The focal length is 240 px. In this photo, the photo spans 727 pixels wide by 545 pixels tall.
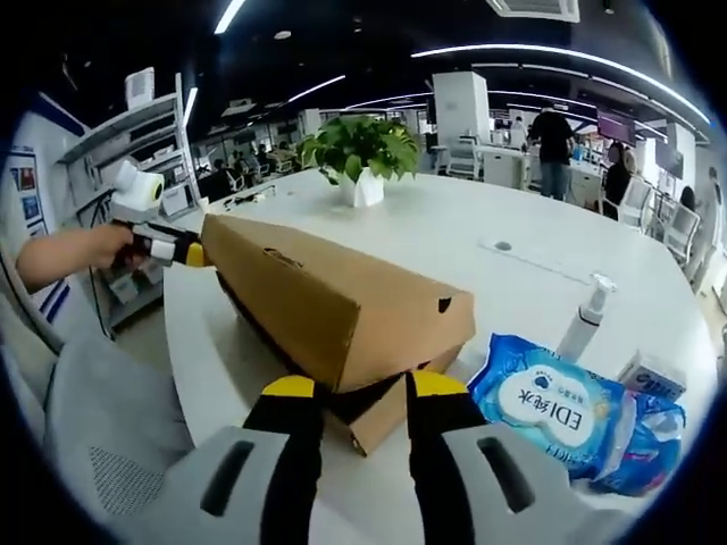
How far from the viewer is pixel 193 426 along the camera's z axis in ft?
0.578

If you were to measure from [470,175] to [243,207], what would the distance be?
2.845 m

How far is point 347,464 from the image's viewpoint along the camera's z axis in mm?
155

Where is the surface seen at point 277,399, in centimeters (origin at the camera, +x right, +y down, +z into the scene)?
(-3.4, 5.1, 8.0)

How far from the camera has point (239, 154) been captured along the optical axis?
5.164 meters

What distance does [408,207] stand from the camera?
2.277 feet

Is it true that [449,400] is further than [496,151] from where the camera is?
No

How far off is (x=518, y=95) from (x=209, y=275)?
701.9 cm

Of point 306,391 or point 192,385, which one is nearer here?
point 306,391

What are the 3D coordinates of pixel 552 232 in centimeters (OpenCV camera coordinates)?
(48.9, -9.3, 47.3)

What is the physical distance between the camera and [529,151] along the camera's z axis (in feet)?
6.813

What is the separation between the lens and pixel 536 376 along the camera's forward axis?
0.166 m

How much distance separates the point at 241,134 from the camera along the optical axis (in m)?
5.116

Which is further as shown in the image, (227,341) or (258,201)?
(258,201)

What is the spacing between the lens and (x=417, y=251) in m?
0.456

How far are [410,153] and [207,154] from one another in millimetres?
6477

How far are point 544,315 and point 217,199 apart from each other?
2950 mm
